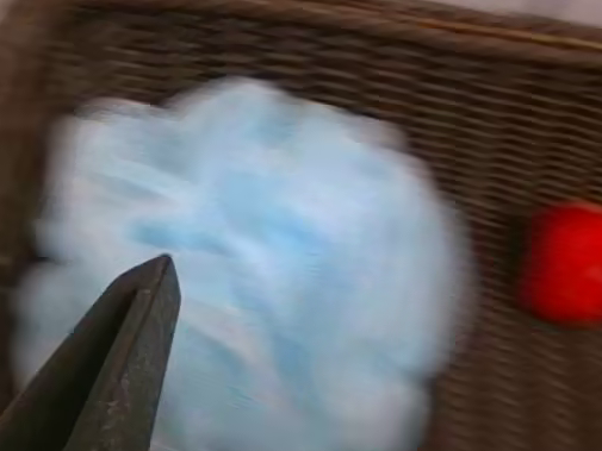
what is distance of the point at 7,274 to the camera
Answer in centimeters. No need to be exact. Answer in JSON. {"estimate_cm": 24}
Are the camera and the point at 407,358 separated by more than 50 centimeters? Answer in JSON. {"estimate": false}
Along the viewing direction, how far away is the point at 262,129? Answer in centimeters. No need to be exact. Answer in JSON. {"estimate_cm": 23}
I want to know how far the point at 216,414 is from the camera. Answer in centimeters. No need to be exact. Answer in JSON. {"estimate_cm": 21}
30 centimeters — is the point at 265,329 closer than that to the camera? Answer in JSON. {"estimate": true}
